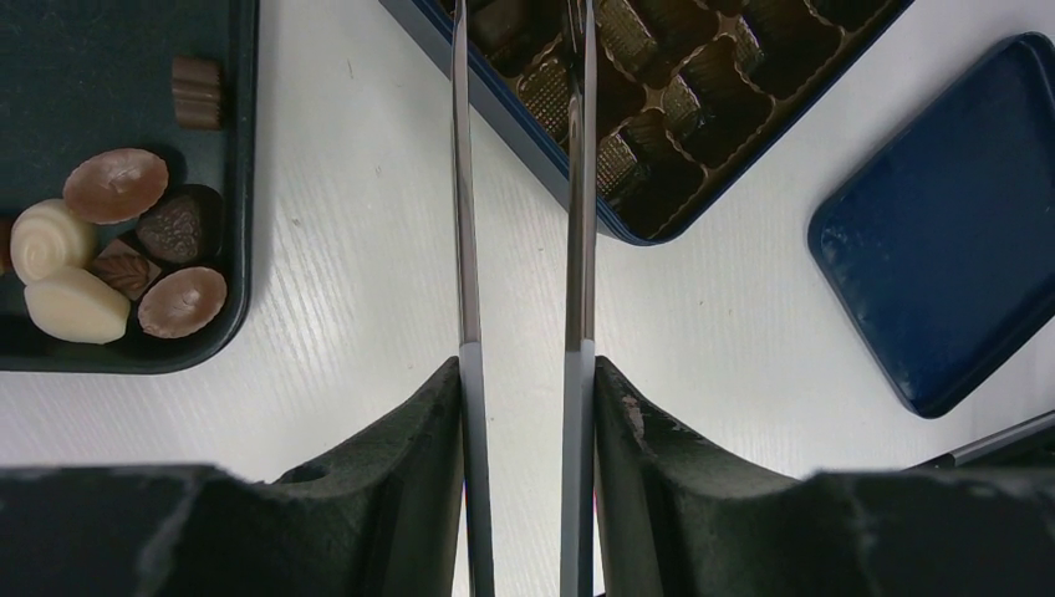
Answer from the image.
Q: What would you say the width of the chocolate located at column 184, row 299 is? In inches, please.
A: 1.0 in
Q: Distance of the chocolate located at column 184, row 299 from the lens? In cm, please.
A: 22.0 cm
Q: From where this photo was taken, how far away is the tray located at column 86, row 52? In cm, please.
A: 20.5 cm
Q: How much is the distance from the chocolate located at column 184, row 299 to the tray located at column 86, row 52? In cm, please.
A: 10.0 cm
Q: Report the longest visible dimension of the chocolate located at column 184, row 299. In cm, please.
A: 3.6 cm
